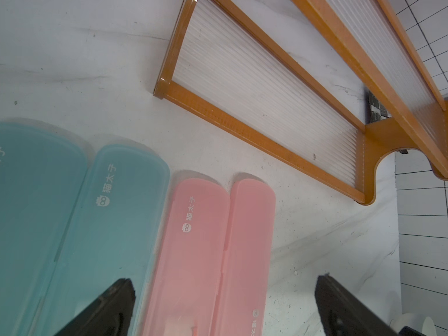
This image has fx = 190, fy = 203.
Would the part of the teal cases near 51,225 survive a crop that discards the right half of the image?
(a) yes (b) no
a
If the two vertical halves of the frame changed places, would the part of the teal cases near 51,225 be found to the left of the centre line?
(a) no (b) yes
a
